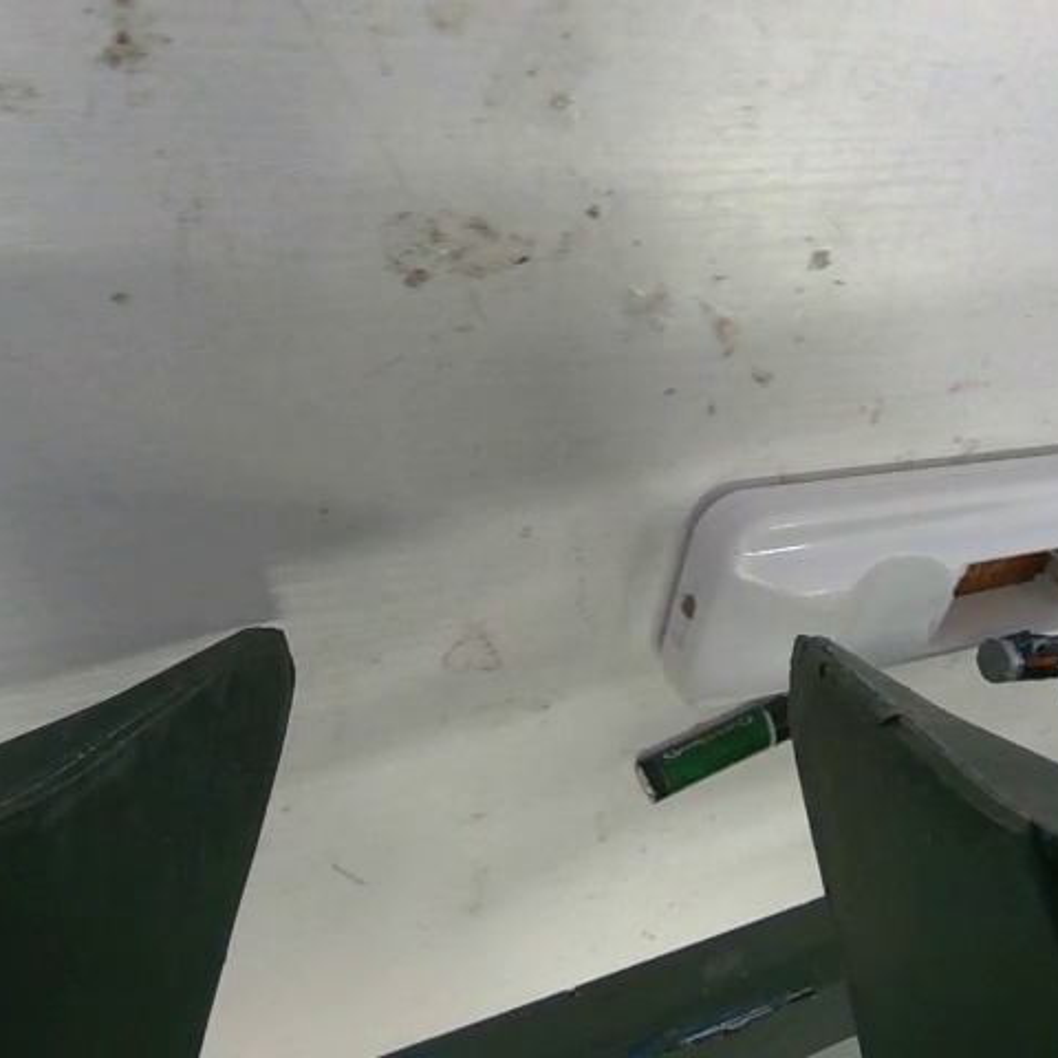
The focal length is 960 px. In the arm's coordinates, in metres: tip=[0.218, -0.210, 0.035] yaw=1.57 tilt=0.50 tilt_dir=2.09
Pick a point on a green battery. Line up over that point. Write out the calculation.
Green battery: pixel (735, 737)
Spot straight below the gripper: (476, 551)
Error right in the image ≈ 0.060 m
Error up in the image ≈ -0.072 m
Image right, in the arm's axes = (cos(yaw), sin(yaw)) = (cos(1.57), sin(1.57)) = (0.001, 1.000)
Image up, in the arm's axes = (-sin(yaw), cos(yaw)) = (-1.000, 0.001)
Move = error right * image right + error up * image up = 0.060 * (0.001, 1.000) + (-0.072) * (-1.000, 0.001) = (0.072, 0.060) m
Target = tip + move = (0.218, -0.210) + (0.072, 0.060) = (0.290, -0.150) m
Length of the move = sqrt(0.072^2 + 0.060^2) = 0.094 m
Already lined up (within 0.02 m)? 0.094 >= 0.02, so no
